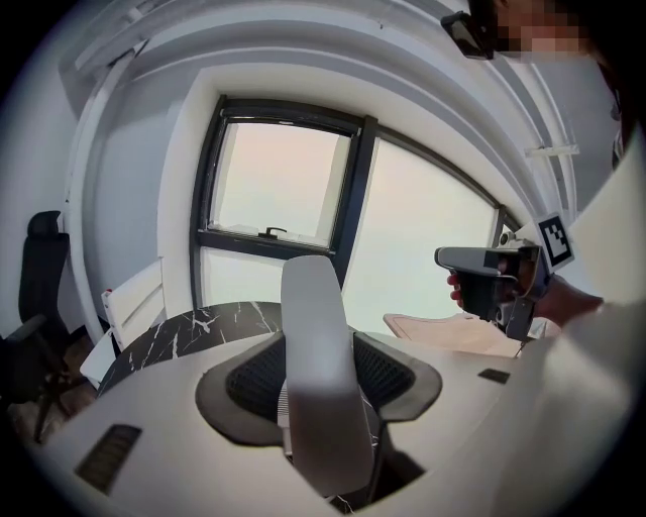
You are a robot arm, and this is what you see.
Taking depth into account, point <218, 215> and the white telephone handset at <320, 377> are one hundred six centimetres apart.
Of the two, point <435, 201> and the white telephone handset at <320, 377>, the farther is point <435, 201>.
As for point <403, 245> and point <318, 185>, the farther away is point <403, 245>.
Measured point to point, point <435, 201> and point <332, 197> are eighty-two centimetres apart.
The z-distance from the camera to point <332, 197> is ninety-one centimetres.
